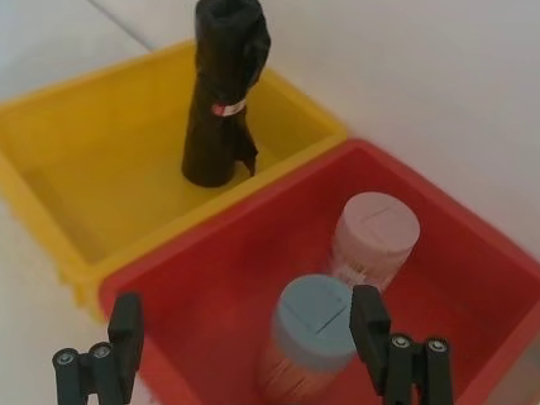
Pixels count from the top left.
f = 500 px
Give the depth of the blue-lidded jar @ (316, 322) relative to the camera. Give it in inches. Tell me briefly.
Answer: Measured from the camera, the blue-lidded jar @ (316, 322) is 10.4 in away.
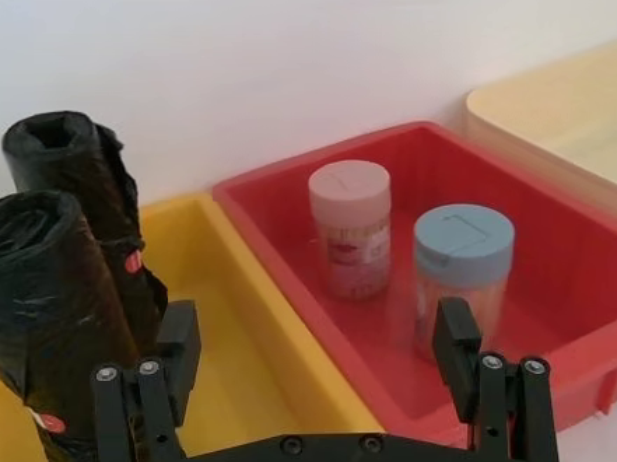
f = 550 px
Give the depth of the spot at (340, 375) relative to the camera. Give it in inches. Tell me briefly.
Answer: Measured from the camera, the spot at (340, 375) is 9.0 in away.
